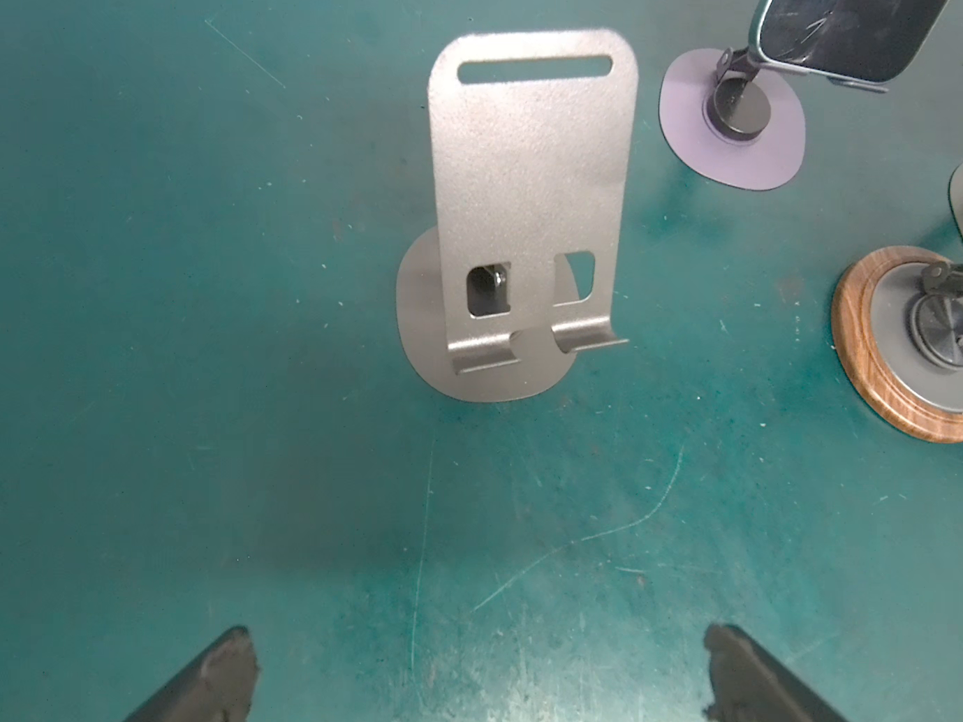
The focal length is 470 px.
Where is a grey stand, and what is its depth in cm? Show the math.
Pixel: (496, 320)
Edges: (507, 400), (524, 33)
Apparent size = √((524 − 507)² + (400 − 33)²) = 367 px
Real size ≈ 12.1 cm
Distance = focal length × real size ÷ apparent size = 470 × 12.1 ÷ 367 = 15.5 cm
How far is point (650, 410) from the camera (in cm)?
20.8
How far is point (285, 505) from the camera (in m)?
0.181
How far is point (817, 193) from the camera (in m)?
0.249
